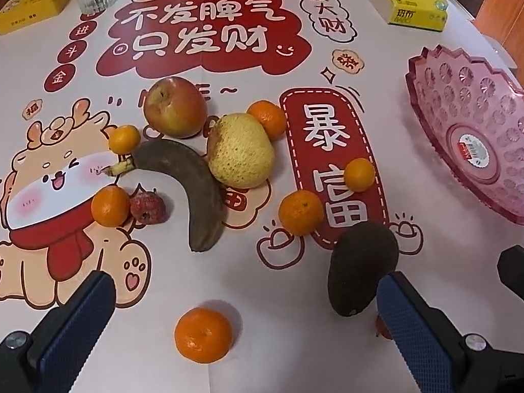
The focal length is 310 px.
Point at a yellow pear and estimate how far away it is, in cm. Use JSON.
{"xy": [240, 150], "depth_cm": 26.1}
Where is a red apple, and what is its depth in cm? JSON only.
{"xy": [175, 106], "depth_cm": 30.2}
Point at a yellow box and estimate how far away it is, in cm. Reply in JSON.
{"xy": [31, 6], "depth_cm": 48.1}
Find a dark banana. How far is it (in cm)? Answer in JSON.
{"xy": [189, 187], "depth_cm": 28.8}
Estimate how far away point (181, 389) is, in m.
0.221
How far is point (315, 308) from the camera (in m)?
0.256
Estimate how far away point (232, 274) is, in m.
0.272
